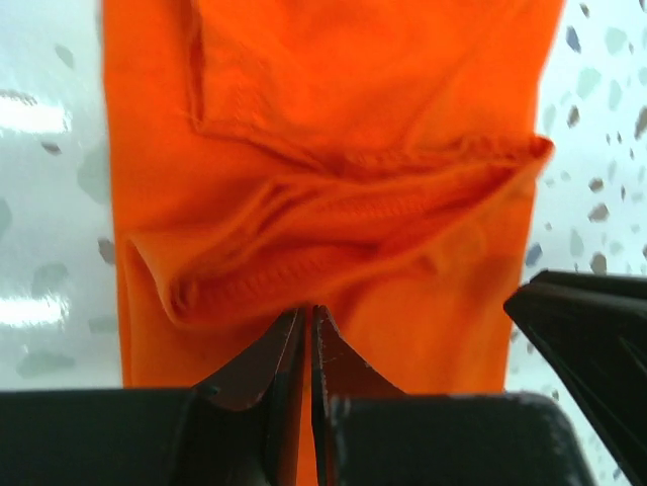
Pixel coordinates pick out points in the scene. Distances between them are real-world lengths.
Operator: How far is it from the point at x=580, y=226 over to the point at x=38, y=88? Round it.
Robot: 30 cm.
Operator: The point at x=409, y=321 is how far from the camera? Round it.
Robot: 19 cm.
Operator: Farther one, the point at x=580, y=226 or the point at x=38, y=88?
Robot: The point at x=580, y=226.
Operator: Of the point at x=277, y=226 and the point at x=501, y=240, which sits deeper in the scene?
Robot: The point at x=501, y=240.
Operator: How far away does the point at x=576, y=43 sit from the point where this was shot? Round it.
Robot: 23 cm.
